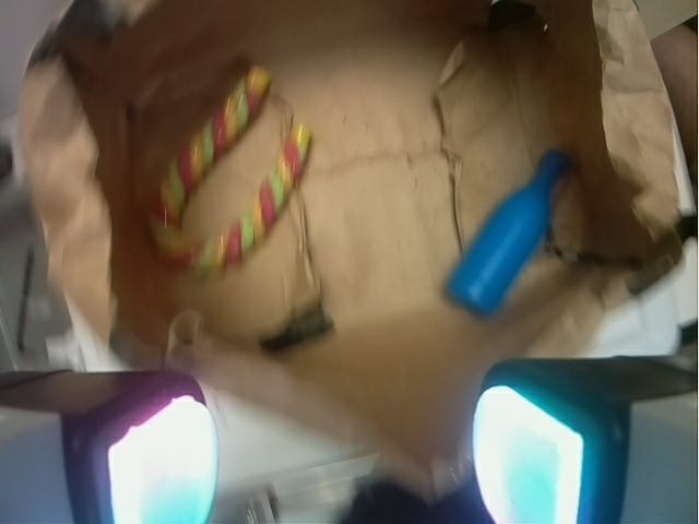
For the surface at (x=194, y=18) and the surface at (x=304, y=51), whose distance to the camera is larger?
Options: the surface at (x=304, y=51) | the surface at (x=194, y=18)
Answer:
the surface at (x=304, y=51)
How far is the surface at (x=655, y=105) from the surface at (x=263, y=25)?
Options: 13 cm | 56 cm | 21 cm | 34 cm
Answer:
21 cm
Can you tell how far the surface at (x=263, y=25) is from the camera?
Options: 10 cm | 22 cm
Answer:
22 cm
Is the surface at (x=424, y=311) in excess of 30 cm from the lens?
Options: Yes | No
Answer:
No
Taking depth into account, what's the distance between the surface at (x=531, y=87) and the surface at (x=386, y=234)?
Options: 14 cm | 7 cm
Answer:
14 cm
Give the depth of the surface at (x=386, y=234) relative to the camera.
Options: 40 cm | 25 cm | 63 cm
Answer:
25 cm
